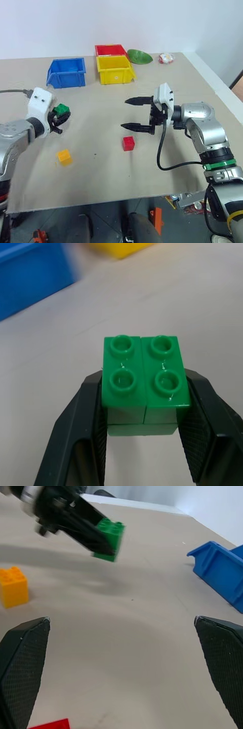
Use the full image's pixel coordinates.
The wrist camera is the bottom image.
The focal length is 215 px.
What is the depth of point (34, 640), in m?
0.080
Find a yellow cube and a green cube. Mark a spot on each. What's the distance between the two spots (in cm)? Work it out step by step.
Yellow cube: pixel (12, 585), depth ≈ 25.5 cm
Green cube: pixel (109, 538), depth ≈ 27.0 cm
Offset across the image ≈ 13.1 cm
Depth offset = 27.0 - 25.5 = 1.5 cm
Total distance = √(offset across the image² + depth offset²) = √(13.1² + 1.5²) = 13.2 cm
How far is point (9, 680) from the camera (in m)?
0.060
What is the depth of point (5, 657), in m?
0.064
